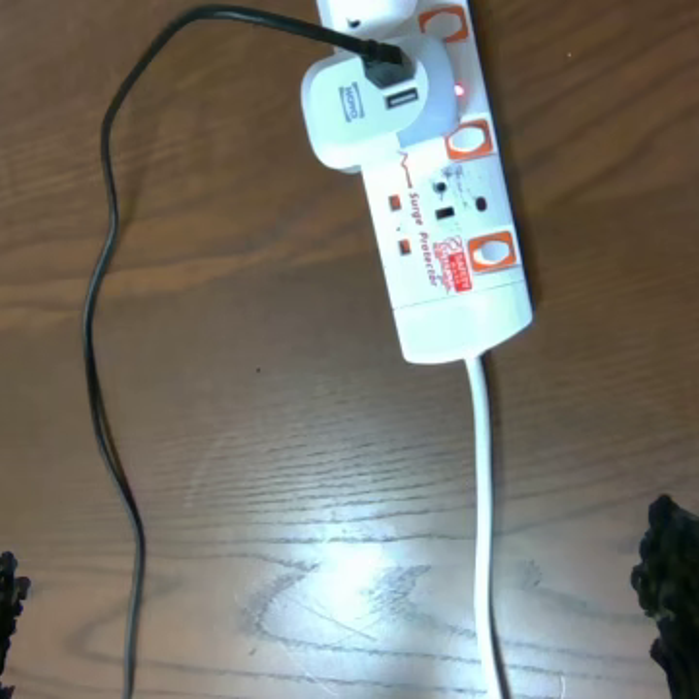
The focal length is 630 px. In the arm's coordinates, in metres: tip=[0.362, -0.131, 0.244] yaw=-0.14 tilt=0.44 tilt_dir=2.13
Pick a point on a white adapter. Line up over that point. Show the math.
White adapter: pixel (358, 103)
Going straight down, the gripper lands at: (439, 367)
Gap right in the picture ≈ -0.034 m
Gap up in the picture ≈ 0.124 m
Picture right, in the arm's axes = (cos(yaw), sin(yaw)) = (cos(-0.14), sin(-0.14)) = (0.990, -0.140)
Picture up, in the arm's axes = (-sin(yaw), cos(yaw)) = (0.140, 0.990)
Move = gap right × picture right + gap up × picture up = -0.034 × (0.990, -0.140) + 0.124 × (0.140, 0.990) = (-0.016, 0.128) m
Target = tip + move = (0.362, -0.131) + (-0.016, 0.128) = (0.346, -0.003) m
Distance to move = √((-0.016)² + 0.128²) = 0.129 m
Already lined up (within 0.02 m)? 0.129 ≥ 0.02, so no
